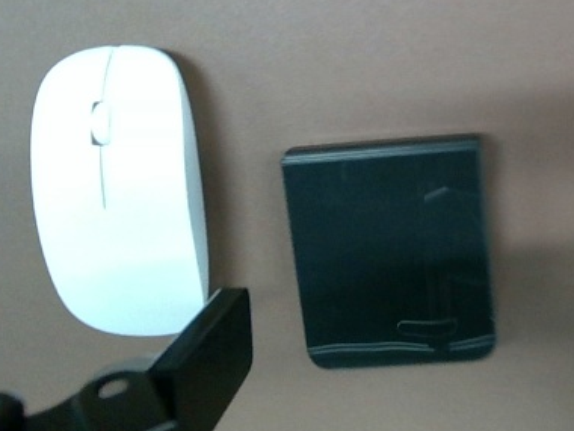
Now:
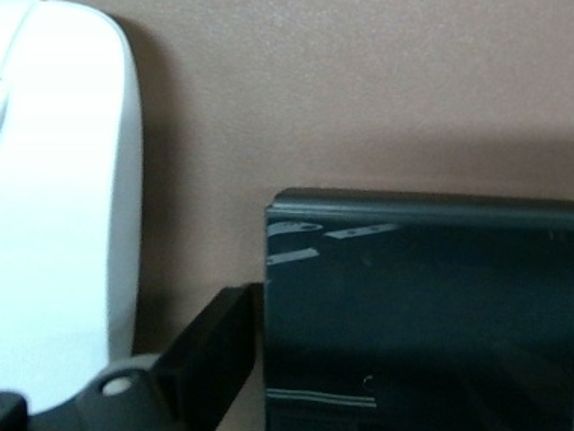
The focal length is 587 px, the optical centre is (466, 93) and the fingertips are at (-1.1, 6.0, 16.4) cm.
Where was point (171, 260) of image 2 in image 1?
[224, 206]
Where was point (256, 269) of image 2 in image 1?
[279, 202]
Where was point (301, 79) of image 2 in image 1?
[292, 75]
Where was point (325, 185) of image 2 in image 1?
[317, 142]
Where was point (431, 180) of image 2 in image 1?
[393, 130]
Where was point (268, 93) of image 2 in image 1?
[271, 87]
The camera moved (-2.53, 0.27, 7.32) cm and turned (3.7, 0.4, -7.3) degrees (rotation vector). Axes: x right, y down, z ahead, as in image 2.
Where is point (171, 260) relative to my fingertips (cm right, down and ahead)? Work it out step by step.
Same point in image 1: (224, 206)
Lens distortion: small
Corrected for the turn = (224, 206) rotated by (-3.7, -0.4, 7.3) degrees = (201, 213)
Parallax in y = 213 − 260 = -47 px
Pixels from centre = 213 − 93 = 120 px
Depth = (focal length × move down − pixels from centre × move ahead) / parallax = (587 × 0.27 − 120 × 7.32) / (-47) = (158.49 − 878.4) / (-47) = -719.91 / (-47) = 15.3 cm
Right of the camera = (x − centre x) × depth / focal length = (171 − 466) × 15.3 / 587 = -7.7 cm
Down from the camera = (y − centre y) × depth / focal length = (260 − 93) × 15.3 / 587 = 4.4 cm
From the fingertips = (right, down, depth) − fingertips = (-7.7, 4.4, 15.3) − (-1.1, 6.0, 16.4) = (-6.6, -1.6, -1.1) cm
Between the fingers? no
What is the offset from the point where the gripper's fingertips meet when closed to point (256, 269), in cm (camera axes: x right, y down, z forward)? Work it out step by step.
Same point in image 1: (279, 202)
Lens distortion: small
Corrected for the turn = (279, 202) rotated by (-3.7, -0.4, 7.3) degrees = (257, 216)
Parallax in y = 216 − 269 = -53 px
Pixels from centre = 216 − 93 = 123 px
Depth = (focal length × move down − pixels from centre × move ahead) / parallax = (587 × 0.27 − 123 × 7.32) / (-53) = (158.49 − 900.36) / (-53) = -741.87 / (-53) = 14.0 cm
Right of the camera = (x − centre x) × depth / focal length = (256 − 466) × 14.0 / 587 = -5.0 cm
Down from the camera = (y − centre y) × depth / focal length = (269 − 93) × 14.0 / 587 = 4.2 cm
From the fingertips = (right, down, depth) − fingertips = (-5.0, 4.2, 14.0) − (-1.1, 6.0, 16.4) = (-3.9, -1.8, -2.4) cm
Between the fingers? no
